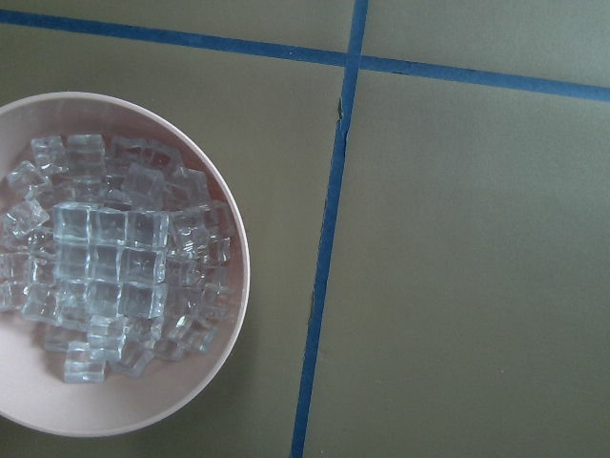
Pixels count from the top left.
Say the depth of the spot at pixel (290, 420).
35.7cm
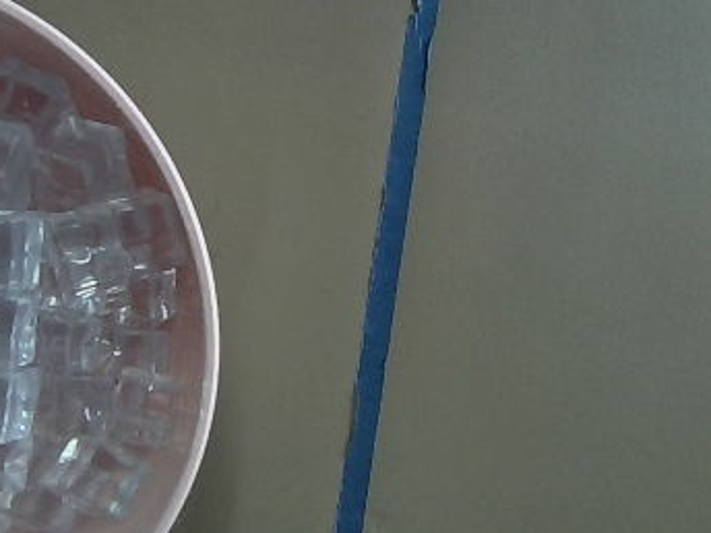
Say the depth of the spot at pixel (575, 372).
34.9cm
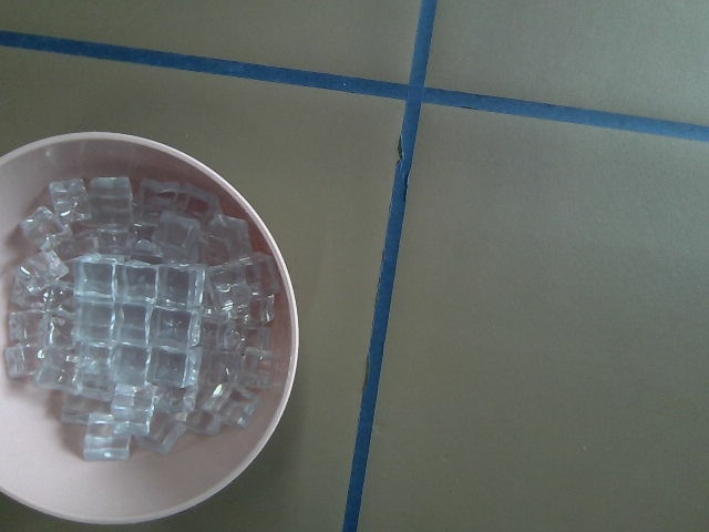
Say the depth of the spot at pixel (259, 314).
30.3cm
